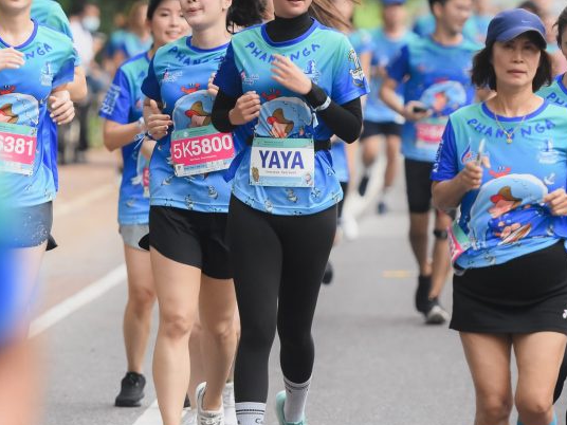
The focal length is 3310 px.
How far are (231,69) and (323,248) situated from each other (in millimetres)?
751

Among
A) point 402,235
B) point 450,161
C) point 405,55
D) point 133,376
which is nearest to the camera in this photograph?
point 450,161

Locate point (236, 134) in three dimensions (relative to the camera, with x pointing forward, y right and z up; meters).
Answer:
(12.37, -0.18, 0.29)

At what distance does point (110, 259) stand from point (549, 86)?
45.8 feet

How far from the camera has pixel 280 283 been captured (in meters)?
11.9

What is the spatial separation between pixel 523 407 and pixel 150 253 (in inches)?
91.8

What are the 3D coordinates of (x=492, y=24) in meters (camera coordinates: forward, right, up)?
(11.37, 0.72, 0.64)

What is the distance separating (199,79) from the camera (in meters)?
12.9

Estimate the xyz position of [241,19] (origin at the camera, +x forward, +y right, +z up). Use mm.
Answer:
(13855, -175, 808)

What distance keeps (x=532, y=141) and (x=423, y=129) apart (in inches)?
371

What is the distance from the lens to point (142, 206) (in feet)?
48.8

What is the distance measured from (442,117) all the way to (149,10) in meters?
6.23

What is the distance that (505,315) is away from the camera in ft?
35.5

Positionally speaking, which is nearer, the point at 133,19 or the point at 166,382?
the point at 166,382

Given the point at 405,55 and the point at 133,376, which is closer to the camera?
the point at 133,376

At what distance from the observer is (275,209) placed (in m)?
11.7

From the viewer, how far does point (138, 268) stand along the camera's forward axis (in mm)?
14879

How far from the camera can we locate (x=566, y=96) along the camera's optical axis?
12365mm

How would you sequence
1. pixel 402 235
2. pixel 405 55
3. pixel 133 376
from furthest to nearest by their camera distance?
pixel 402 235 → pixel 405 55 → pixel 133 376

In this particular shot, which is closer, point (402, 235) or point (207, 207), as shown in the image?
point (207, 207)

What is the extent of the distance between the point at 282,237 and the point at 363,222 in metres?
20.4

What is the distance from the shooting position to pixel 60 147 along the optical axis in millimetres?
44000

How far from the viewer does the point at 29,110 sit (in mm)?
12455
